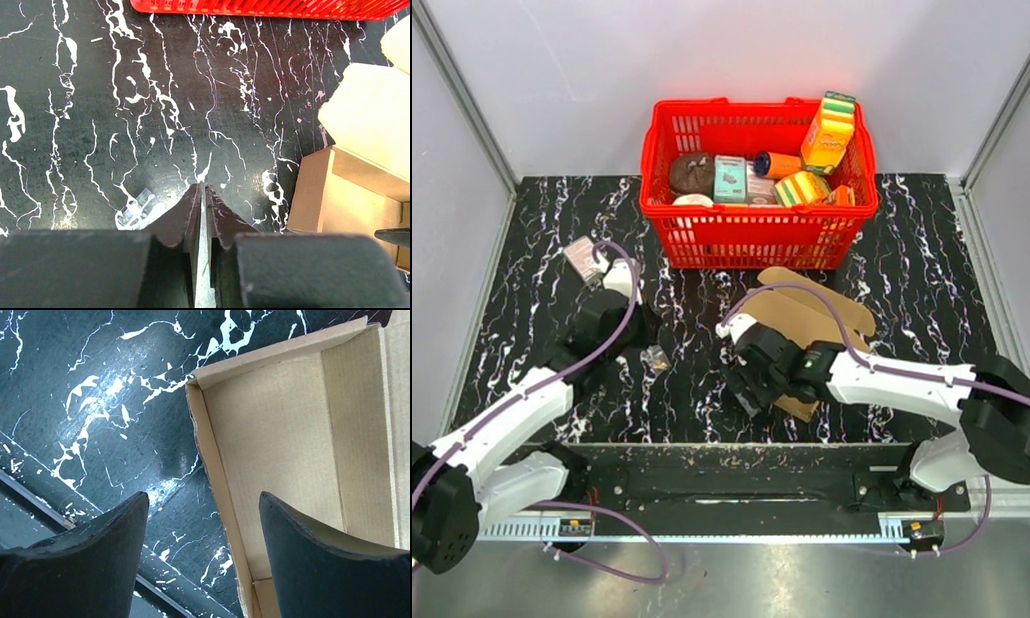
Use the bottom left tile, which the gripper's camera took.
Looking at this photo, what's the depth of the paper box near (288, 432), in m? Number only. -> 0.185
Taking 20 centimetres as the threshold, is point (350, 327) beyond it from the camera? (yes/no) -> No.
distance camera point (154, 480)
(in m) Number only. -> 0.201
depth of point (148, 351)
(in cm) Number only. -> 17.4
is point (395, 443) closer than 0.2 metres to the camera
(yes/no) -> Yes.
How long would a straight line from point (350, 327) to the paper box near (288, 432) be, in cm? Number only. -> 7.8
